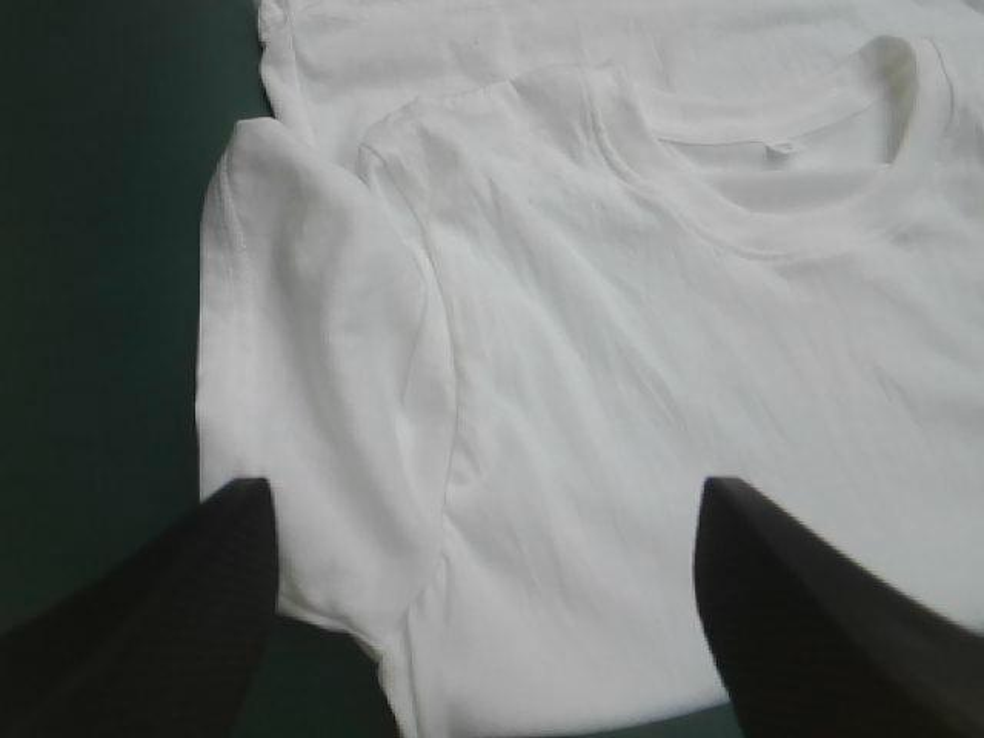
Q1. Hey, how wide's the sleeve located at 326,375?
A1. 9.0 centimeters

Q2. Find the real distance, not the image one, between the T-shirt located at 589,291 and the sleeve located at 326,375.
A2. 11.2 centimeters

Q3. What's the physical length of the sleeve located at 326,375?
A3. 16.3 centimeters

